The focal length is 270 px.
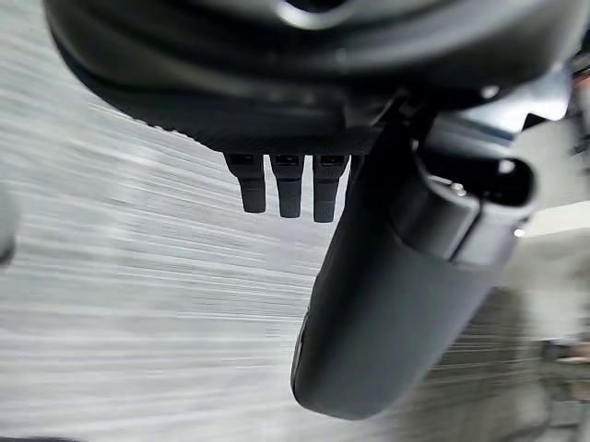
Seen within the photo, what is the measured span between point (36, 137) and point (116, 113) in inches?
5.62

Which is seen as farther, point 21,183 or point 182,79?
point 21,183

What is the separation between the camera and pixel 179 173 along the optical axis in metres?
0.615

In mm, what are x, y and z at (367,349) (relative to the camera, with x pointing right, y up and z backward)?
(14, -26, -62)

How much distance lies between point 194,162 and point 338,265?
0.660 meters

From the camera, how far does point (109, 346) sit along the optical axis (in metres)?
0.506

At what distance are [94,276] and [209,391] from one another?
13.07 inches

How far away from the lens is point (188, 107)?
5.0 cm

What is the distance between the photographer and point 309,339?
75 mm

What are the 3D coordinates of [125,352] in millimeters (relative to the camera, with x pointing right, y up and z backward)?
(-344, -226, -519)

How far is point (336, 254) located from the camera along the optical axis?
0.061m

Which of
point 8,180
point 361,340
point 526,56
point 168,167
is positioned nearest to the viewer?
point 526,56

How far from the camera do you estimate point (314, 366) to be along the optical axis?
0.247 ft

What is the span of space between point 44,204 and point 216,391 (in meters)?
0.492

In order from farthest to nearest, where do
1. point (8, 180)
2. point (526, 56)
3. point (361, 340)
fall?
point (8, 180) > point (361, 340) > point (526, 56)

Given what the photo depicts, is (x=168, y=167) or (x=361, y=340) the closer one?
(x=361, y=340)

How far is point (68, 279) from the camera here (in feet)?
1.596

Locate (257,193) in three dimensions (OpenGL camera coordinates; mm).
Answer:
(-27, 22, -149)

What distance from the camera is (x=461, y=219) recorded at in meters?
0.044

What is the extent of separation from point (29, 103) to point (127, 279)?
14.23 inches

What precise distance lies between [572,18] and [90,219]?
65.3 cm

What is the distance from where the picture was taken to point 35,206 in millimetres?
472

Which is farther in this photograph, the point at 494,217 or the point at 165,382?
the point at 165,382
